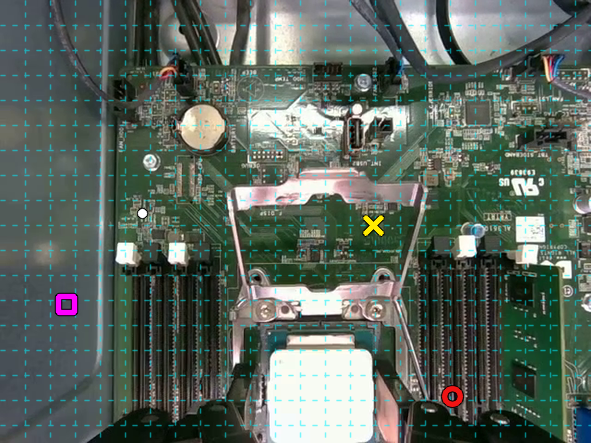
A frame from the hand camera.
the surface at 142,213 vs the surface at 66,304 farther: The surface at 142,213.
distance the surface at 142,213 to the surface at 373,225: 102 mm.
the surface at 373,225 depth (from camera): 162 mm.
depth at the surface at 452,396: 156 mm.
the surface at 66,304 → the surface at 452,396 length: 159 mm.
